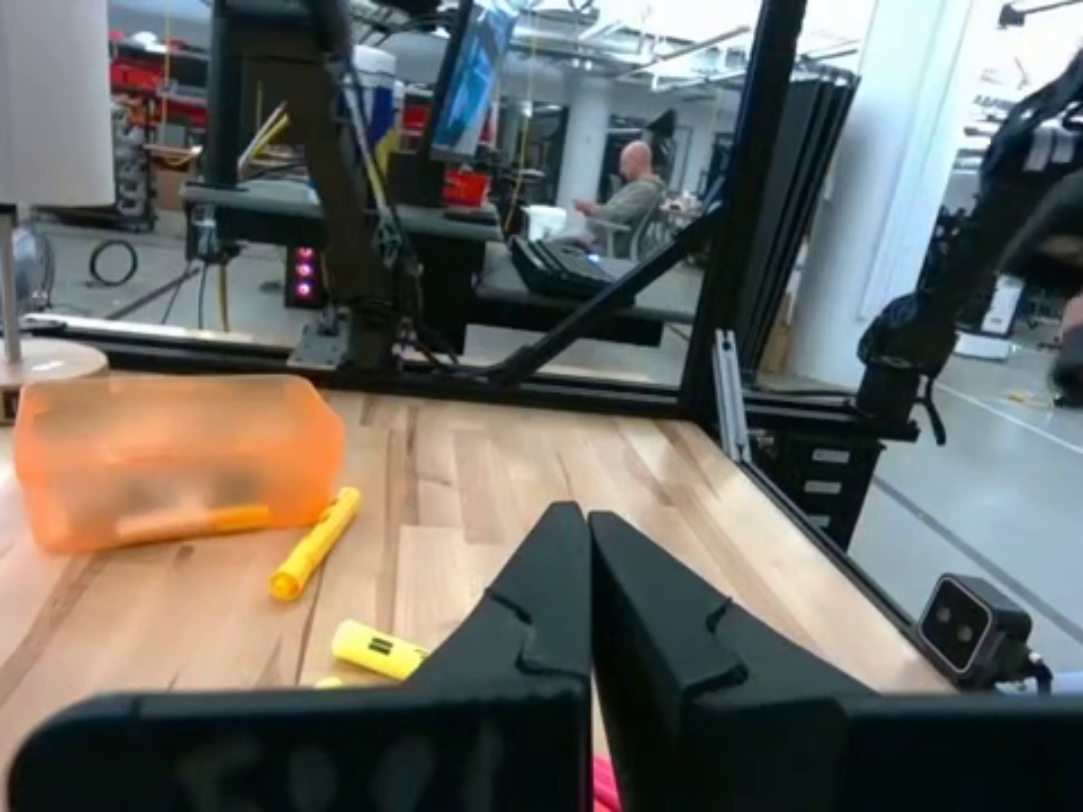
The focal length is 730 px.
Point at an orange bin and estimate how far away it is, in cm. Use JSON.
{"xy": [156, 459], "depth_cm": 42.1}
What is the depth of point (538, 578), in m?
0.080
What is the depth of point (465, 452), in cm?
62.1
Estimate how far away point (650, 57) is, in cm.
380.6
